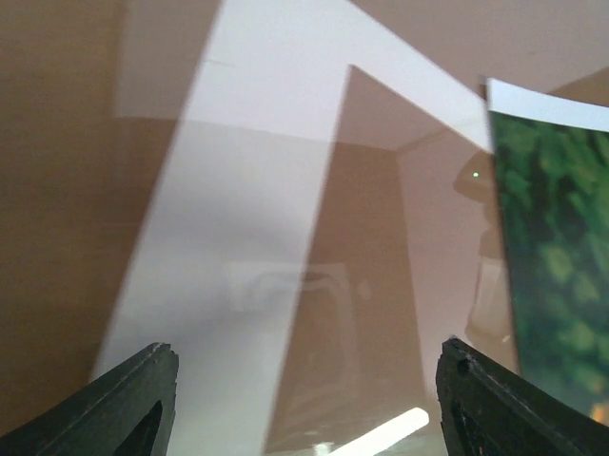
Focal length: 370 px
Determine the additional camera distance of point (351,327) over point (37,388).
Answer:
0.044 m.
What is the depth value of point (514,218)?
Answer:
0.180 m.
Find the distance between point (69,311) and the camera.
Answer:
0.090 m.
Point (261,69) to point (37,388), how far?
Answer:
0.107 m.
